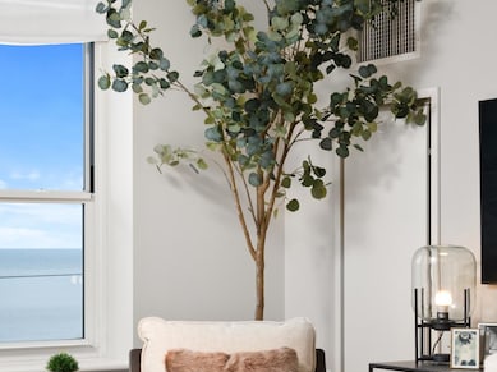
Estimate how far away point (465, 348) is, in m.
3.830
